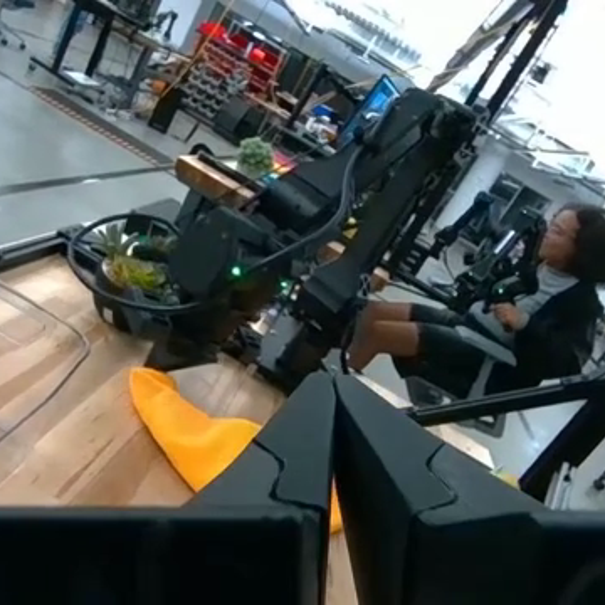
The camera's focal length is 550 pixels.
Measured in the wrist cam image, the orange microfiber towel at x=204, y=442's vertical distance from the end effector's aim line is 24.4cm down.
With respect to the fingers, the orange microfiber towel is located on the left.
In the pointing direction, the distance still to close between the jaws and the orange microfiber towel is 34.8cm.
